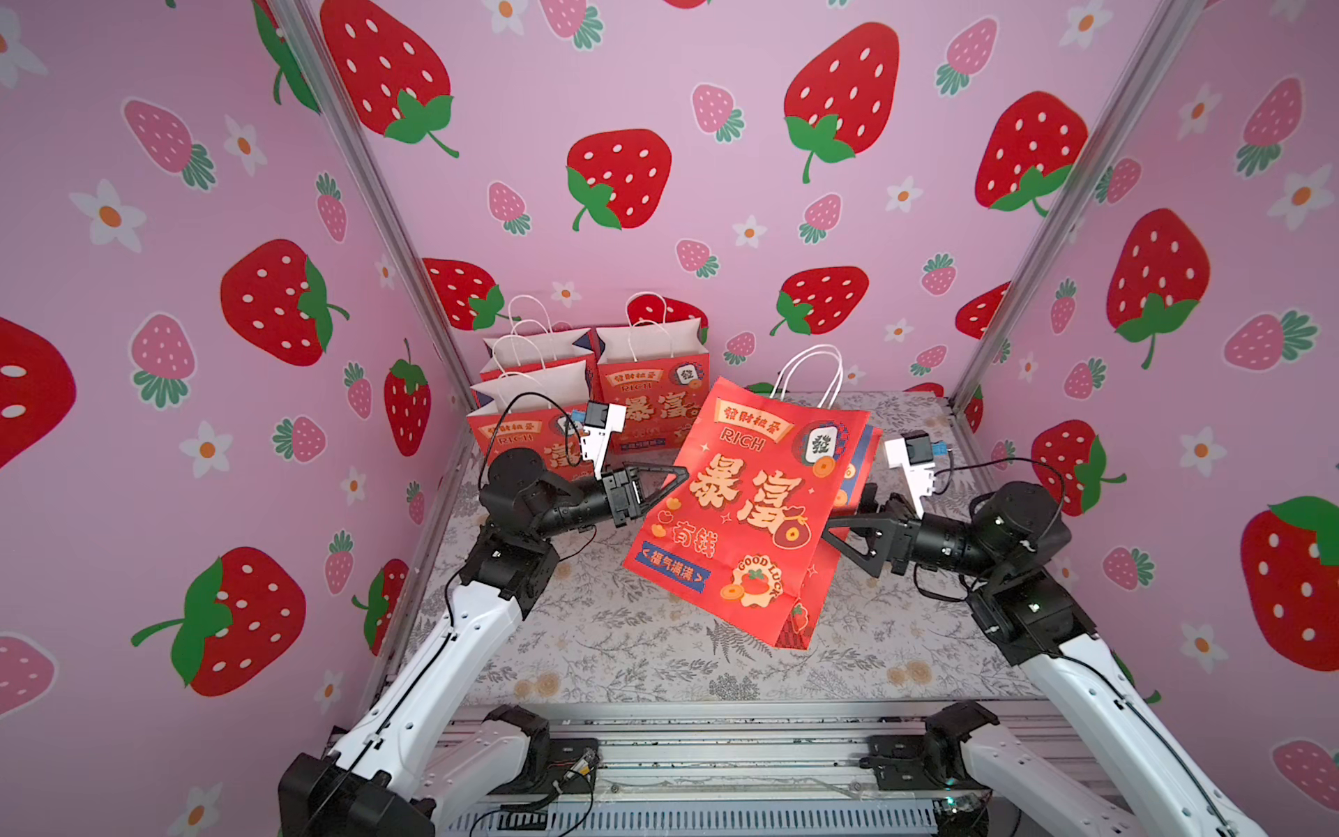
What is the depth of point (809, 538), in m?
0.523
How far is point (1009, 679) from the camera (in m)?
0.836
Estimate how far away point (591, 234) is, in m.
0.957
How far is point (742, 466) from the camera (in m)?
0.613
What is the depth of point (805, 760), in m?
0.772
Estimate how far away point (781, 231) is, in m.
0.958
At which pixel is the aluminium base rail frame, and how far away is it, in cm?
(756, 770), 76.5 cm
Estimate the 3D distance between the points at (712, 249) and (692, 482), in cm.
55.8
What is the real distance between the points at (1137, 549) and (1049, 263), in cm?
54.1
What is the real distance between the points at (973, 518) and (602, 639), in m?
0.623
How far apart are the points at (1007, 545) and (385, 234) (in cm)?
106.2
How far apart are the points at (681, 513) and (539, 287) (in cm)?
66.9
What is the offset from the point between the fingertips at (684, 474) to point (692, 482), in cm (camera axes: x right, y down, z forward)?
0.9, 0.9, -0.1
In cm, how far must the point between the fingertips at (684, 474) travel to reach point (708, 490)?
3.9
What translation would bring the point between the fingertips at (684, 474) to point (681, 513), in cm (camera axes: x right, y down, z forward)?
-0.4, 4.6, -1.7
